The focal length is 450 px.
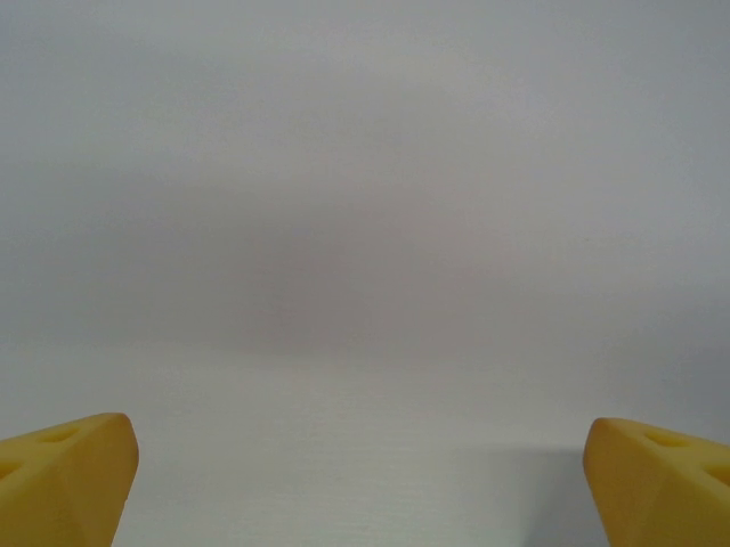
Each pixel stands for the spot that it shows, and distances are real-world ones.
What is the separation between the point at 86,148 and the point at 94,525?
25.4cm

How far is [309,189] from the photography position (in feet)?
0.965

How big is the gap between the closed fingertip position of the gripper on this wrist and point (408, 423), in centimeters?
17.8

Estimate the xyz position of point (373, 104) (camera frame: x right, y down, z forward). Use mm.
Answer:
(9, -125, 328)

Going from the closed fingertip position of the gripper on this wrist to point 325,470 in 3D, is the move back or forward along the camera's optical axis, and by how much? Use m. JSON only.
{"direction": "forward", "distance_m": 0.150}

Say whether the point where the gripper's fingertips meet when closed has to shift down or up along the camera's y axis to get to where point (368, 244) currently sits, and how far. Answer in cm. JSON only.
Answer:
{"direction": "up", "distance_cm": 5.3}

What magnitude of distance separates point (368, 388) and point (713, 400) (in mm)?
250

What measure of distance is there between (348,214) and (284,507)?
176mm

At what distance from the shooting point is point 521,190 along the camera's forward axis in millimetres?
333

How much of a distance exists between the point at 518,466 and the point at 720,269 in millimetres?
242

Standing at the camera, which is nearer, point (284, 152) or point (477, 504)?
point (477, 504)

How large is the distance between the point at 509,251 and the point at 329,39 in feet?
0.685

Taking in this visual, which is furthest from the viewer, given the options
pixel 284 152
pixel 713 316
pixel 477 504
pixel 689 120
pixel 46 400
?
pixel 689 120

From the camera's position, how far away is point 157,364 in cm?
24.1

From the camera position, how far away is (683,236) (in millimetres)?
355

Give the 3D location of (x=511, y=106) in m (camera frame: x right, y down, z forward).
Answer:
(0.121, -0.135, 0.358)

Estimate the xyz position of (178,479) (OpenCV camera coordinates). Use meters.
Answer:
(-0.093, 0.105, 0.226)

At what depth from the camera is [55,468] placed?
0.070 meters

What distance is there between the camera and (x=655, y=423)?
296 mm

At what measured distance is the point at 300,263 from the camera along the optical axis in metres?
0.277

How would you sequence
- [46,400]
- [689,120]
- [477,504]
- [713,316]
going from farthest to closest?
[689,120] > [713,316] > [477,504] > [46,400]

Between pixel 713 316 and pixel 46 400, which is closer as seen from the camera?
pixel 46 400

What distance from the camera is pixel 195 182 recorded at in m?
0.278

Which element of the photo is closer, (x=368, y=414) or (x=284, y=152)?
(x=368, y=414)

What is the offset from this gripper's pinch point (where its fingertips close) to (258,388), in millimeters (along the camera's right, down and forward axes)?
(-59, 29, 156)

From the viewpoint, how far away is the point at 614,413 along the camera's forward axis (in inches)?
11.49

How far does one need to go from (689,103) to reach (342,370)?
0.409 meters
